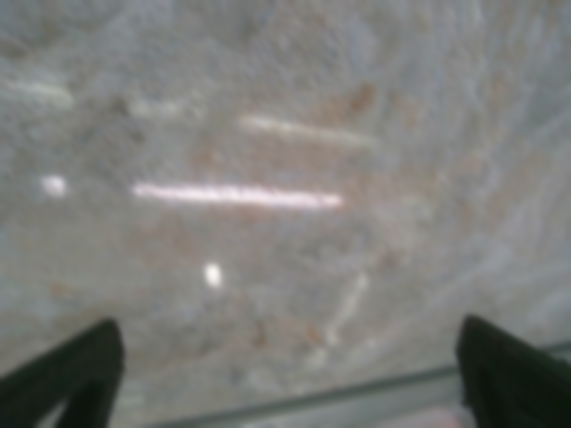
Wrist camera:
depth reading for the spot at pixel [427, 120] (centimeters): 18
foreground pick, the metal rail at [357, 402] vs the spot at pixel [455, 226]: spot at pixel [455, 226]
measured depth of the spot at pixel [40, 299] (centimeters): 17
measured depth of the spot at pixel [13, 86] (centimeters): 12
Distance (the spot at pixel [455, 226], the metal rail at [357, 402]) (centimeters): 25
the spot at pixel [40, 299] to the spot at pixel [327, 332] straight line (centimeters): 20
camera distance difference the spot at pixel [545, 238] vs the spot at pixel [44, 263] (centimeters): 13
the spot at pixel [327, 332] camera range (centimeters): 28
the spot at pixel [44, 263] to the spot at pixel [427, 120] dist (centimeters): 20
